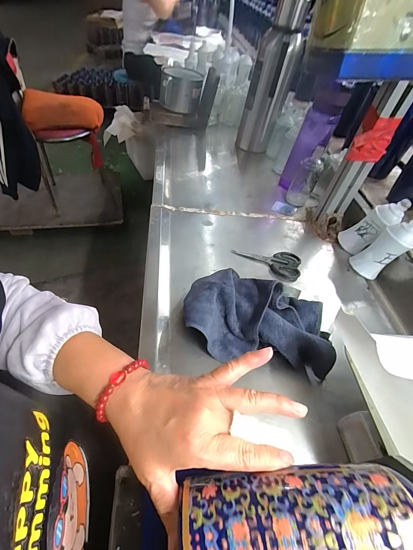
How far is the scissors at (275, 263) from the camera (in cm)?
52.5
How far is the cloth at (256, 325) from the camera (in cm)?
40.4
